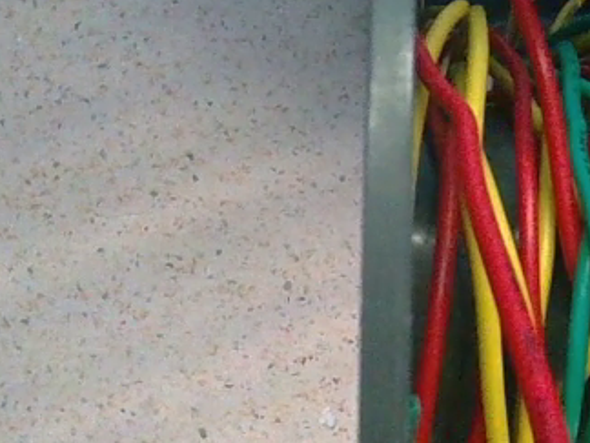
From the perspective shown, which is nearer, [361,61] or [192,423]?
[192,423]

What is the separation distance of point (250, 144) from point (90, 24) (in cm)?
10.5

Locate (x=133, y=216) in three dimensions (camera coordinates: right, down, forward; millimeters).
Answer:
(-82, -2, 375)

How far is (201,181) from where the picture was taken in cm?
37.7

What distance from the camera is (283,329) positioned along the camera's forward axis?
0.364 meters

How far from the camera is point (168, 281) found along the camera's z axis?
1.213 feet

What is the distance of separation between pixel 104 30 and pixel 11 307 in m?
0.151

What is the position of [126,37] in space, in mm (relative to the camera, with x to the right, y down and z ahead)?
(-87, -96, 389)

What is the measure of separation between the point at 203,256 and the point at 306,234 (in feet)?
0.178

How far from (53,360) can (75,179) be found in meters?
0.092

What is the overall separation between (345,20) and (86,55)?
0.449 ft

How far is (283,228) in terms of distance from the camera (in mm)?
372

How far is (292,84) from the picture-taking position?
0.383 meters

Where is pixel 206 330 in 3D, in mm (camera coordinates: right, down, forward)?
(-44, 56, 365)

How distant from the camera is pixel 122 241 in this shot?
373 millimetres

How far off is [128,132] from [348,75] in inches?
4.68

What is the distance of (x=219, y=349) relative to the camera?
364mm

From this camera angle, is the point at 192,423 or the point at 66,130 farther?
the point at 66,130

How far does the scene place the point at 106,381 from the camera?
363 millimetres

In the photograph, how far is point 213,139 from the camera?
1.246ft
